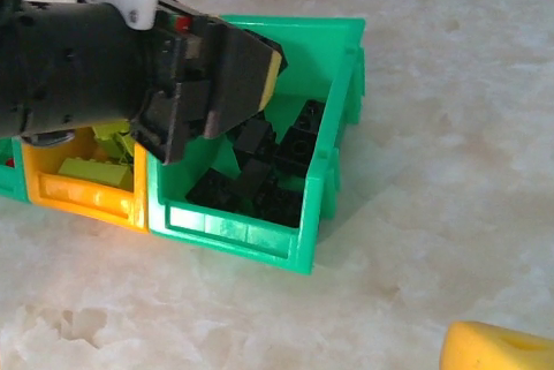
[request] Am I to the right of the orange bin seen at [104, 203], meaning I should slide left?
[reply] Yes.
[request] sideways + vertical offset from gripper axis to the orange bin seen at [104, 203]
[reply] 86 mm left and 98 mm down.
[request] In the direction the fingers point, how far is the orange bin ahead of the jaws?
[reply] 234 mm.
